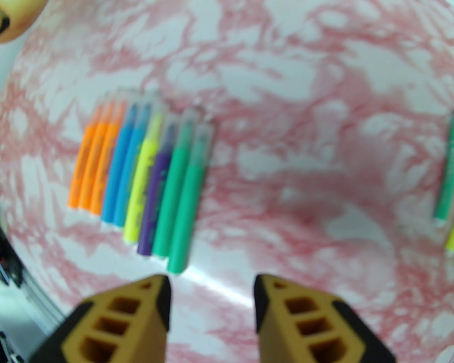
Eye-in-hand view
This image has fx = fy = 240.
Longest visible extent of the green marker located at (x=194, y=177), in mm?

129 mm

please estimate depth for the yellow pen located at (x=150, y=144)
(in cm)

20.1 cm

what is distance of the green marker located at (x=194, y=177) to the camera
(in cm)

18.7 cm

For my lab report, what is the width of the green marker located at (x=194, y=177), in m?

0.015 m

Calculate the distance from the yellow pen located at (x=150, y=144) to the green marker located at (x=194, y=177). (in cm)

5.0 cm

